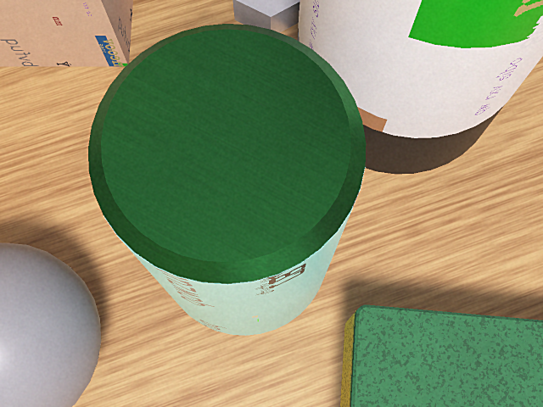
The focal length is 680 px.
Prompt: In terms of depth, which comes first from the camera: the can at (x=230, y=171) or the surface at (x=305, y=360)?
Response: the can at (x=230, y=171)

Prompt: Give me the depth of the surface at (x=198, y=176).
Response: ~155 mm

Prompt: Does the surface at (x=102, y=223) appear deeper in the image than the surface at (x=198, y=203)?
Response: yep

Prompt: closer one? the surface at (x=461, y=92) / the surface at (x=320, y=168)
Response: the surface at (x=320, y=168)

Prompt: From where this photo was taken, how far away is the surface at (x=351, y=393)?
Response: ~222 mm

